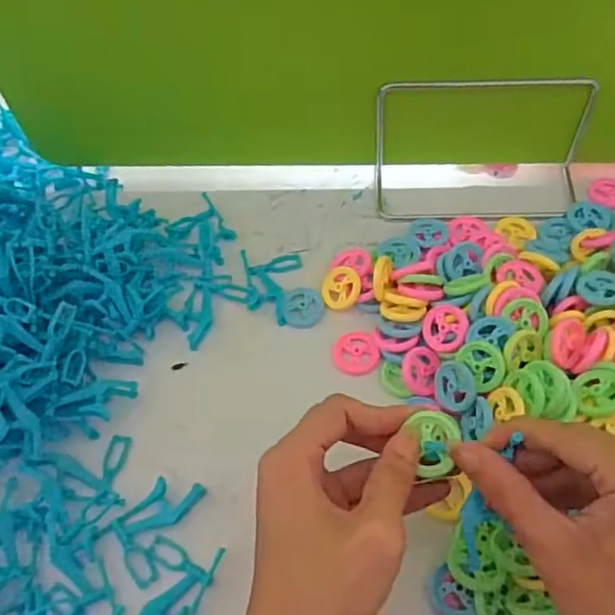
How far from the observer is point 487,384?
0.35 m

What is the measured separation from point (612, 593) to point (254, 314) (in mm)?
262

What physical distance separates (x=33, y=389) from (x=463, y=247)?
0.28 metres

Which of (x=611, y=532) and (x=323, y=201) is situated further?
(x=323, y=201)

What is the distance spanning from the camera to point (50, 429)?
0.37m

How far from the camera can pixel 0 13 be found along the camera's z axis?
15.19 inches

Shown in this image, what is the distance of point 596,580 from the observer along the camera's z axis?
23.2 cm

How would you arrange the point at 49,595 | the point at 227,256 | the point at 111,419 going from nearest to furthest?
the point at 49,595, the point at 111,419, the point at 227,256

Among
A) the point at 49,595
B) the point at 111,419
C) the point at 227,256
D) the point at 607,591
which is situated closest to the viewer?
the point at 607,591

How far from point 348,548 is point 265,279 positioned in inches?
8.90

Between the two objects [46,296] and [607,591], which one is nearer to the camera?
[607,591]

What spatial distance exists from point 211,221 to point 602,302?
0.902 ft

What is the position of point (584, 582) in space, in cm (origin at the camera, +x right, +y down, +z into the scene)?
(10.8, 10.7, 23.4)

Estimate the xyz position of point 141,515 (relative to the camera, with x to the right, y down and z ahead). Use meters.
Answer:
(-0.091, 0.114, 0.345)

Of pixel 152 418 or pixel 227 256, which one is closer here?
pixel 152 418

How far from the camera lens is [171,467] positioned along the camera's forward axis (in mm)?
365

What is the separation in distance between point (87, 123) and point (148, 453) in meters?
0.24

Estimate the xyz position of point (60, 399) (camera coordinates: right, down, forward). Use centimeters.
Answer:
(-14.5, 5.4, 36.9)

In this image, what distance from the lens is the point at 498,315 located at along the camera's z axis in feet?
1.19

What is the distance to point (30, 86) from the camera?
418 mm

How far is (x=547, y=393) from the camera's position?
321 millimetres

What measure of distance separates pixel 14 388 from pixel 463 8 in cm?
56.4

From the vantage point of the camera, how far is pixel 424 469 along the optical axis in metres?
0.28
